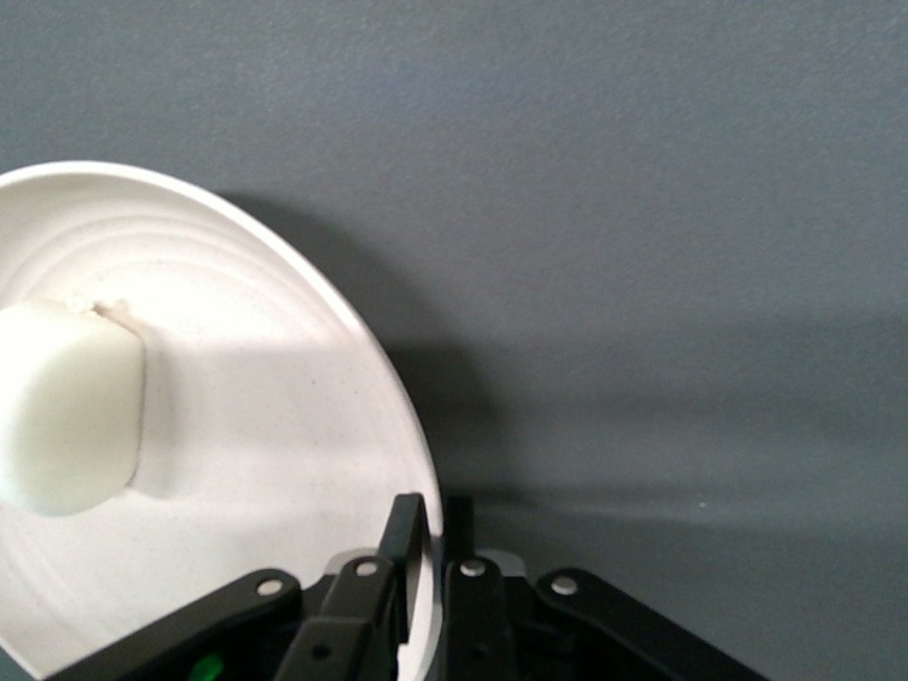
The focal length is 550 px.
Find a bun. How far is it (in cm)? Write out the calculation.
Location: (68, 405)
Edge pixels: (72, 308), (72, 514)
Size in pixels = 514 - 308 = 206 px
Real size: about 6.4 cm
Depth = focal length * real size / size in pixels = 550 * 6.4 / 206 = 17.1 cm
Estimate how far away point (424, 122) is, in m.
0.142
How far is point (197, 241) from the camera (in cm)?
16.2
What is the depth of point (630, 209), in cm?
13.6
